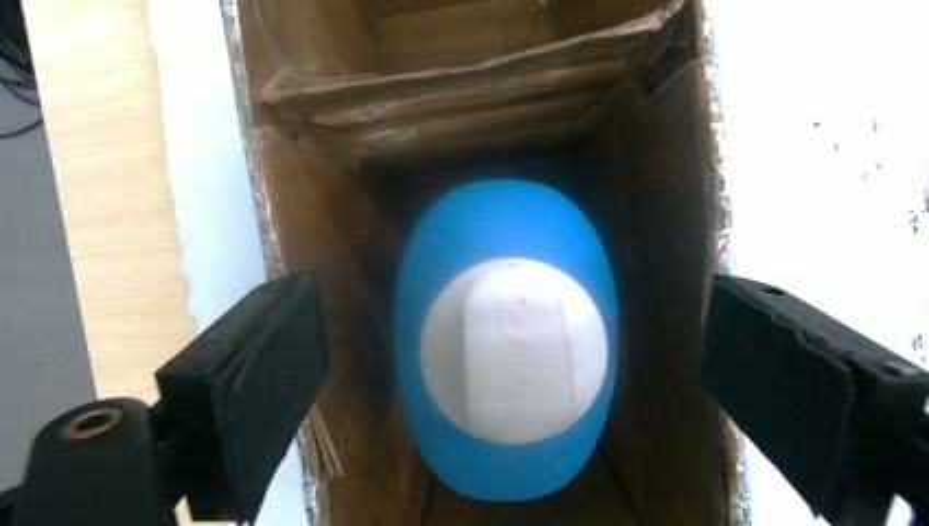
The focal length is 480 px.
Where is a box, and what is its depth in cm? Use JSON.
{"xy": [410, 95], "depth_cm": 12.4}
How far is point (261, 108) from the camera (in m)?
0.113
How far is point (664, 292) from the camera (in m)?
0.131
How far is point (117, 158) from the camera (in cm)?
29.5
